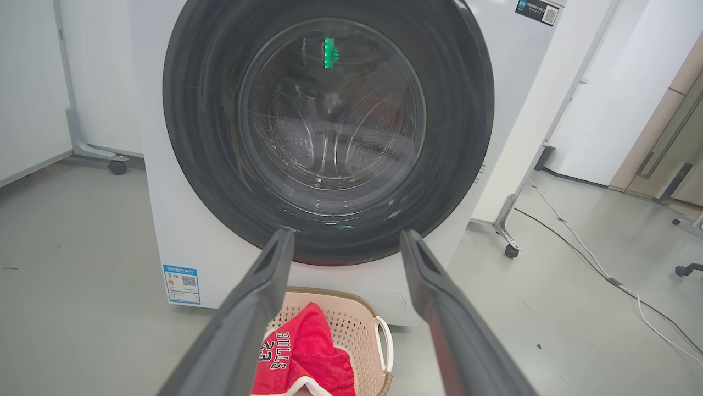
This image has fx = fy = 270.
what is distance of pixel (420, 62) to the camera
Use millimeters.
328 mm or so.
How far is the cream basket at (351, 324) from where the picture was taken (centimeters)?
The cream basket at (351, 324) sits about 50.3 cm away.
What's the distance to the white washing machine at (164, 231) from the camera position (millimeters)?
The camera is 437 mm from the white washing machine at (164, 231).
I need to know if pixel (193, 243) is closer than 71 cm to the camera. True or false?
True
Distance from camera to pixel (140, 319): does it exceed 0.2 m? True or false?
True
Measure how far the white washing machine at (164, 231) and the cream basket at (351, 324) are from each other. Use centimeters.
Straight line: 36.3 cm.
